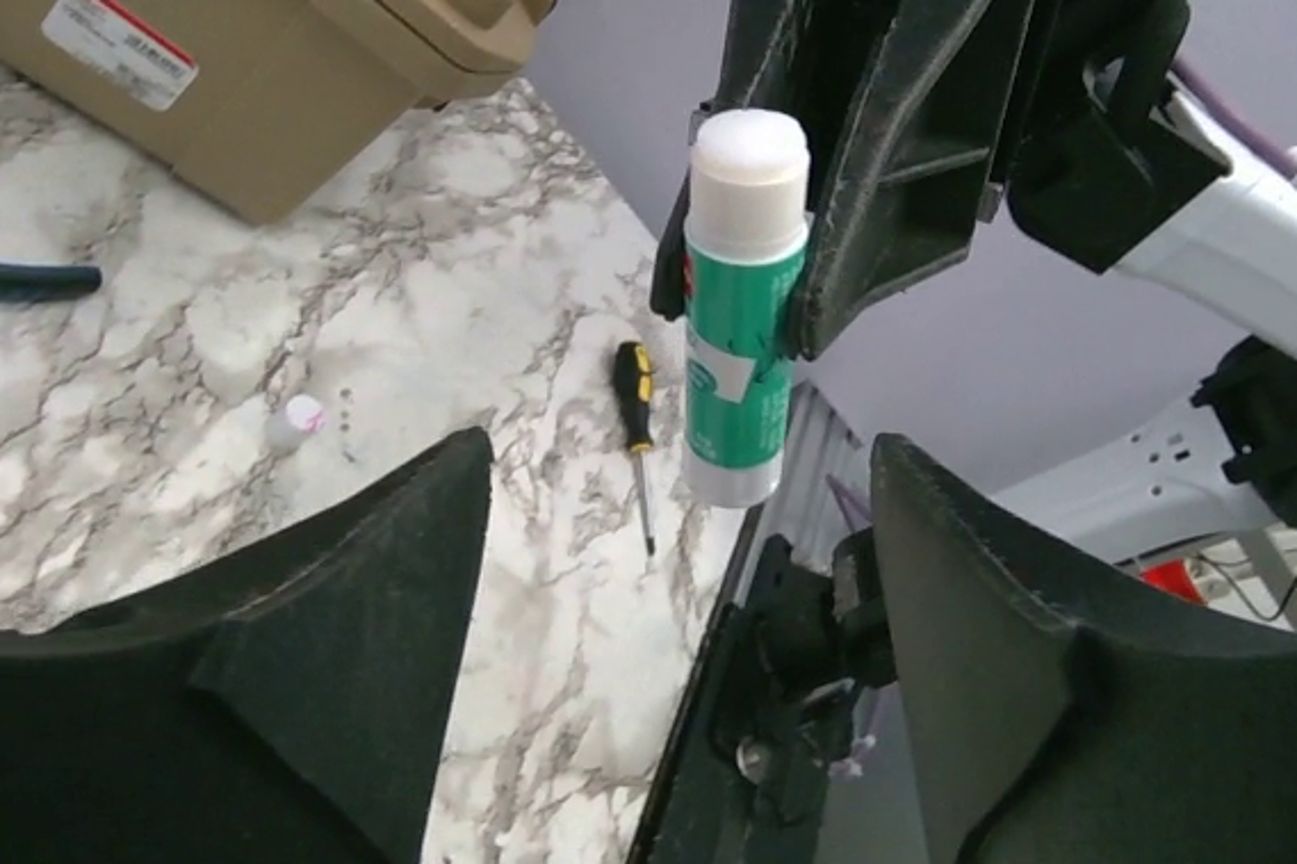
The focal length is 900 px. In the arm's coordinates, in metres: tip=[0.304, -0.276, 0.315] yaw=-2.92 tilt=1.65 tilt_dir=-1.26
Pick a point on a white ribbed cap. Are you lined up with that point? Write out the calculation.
White ribbed cap: at (748, 156)
Spot straight below the gripper: (24, 851)
Offset right in the picture ≈ -0.028 m, ignoring height (the point only appears right of the landing spot because of the viewpoint)
Offset up in the picture ≈ 0.014 m
Picture right, in the arm's axes = (cos(yaw), sin(yaw)) = (cos(-2.92), sin(-2.92)) = (-0.976, -0.220)
Picture up, in the arm's axes = (-sin(yaw), cos(yaw)) = (0.220, -0.976)
Move = offset right × picture right + offset up × picture up = -0.028 × (-0.976, -0.220) + 0.014 × (0.220, -0.976) = (0.030, -0.008) m
New position = tip + move = (0.304, -0.276) + (0.030, -0.008) = (0.334, -0.284) m
Distance to move = √(0.030² + (-0.008)²) = 0.031 m
Lined up (within 0.02 m)? 0.031 ≥ 0.02, so no
